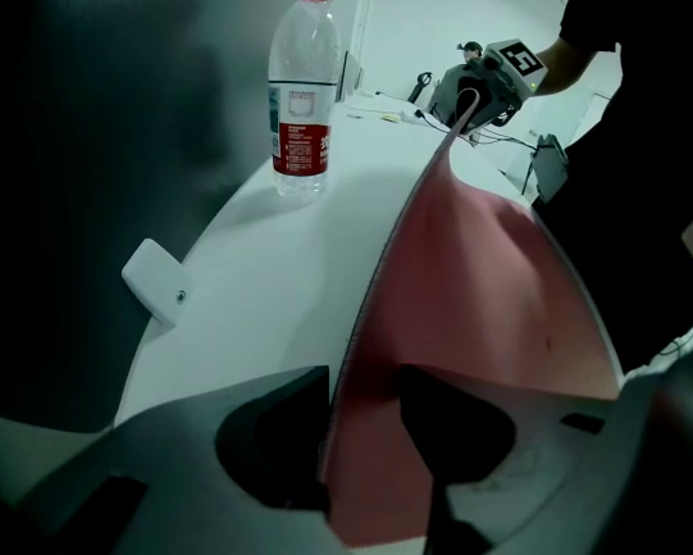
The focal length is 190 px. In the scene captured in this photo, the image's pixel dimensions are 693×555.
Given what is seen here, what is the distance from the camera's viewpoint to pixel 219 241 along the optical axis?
0.161 meters

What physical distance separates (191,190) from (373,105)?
1.054 metres

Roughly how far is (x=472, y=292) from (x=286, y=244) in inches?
6.51

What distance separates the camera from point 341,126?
43.4 centimetres

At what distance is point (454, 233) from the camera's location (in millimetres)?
170

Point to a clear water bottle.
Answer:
[304, 80]

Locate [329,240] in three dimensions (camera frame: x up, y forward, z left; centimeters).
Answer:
(3.5, 17.9, 1.6)

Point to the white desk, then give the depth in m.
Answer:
(251, 280), 0.145 m

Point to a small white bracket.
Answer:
(156, 282)

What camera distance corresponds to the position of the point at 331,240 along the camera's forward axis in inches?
7.07

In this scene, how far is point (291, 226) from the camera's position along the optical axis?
0.603 feet

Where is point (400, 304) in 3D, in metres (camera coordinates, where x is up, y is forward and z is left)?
(-0.019, 0.130, -0.037)

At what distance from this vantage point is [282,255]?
16.2 centimetres

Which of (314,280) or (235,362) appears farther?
(314,280)

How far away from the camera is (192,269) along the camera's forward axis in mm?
141

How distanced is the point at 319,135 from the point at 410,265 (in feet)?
0.477

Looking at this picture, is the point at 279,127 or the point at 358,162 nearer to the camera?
the point at 279,127

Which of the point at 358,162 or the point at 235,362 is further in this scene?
the point at 358,162

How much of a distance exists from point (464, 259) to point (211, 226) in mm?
242

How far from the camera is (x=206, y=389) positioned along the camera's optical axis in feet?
0.321
